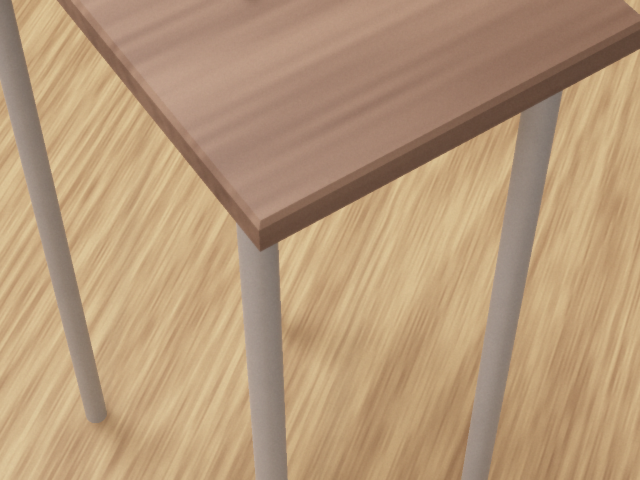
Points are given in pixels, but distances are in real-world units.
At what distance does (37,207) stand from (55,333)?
0.438 feet

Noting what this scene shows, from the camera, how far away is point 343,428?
1.745ft

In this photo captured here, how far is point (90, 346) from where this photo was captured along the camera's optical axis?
0.498 m

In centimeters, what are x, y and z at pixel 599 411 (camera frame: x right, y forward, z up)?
(10.2, 53.6, -6.3)

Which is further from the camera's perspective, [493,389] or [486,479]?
[486,479]

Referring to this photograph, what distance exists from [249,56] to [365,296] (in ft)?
1.001

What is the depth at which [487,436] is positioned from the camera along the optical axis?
16.11 inches

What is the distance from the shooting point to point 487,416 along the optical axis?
400 mm

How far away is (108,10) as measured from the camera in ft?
0.904

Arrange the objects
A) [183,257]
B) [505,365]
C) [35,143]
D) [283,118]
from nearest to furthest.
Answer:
[283,118]
[505,365]
[35,143]
[183,257]

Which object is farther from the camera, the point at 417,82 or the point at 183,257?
the point at 183,257

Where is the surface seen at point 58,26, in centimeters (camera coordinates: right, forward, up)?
(-11.7, 65.5, 9.5)

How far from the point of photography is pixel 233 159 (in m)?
0.254

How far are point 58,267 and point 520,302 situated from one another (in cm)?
16.3

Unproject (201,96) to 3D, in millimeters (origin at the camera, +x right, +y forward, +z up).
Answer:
(-21, 263, 26)

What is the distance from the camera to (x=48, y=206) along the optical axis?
0.432m

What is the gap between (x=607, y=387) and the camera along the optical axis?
0.542m

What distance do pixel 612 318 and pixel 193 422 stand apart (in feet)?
0.540

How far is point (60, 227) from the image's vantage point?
443 millimetres

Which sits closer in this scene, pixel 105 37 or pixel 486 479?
pixel 105 37

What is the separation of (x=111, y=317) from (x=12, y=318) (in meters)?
0.038

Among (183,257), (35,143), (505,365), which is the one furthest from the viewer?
(183,257)
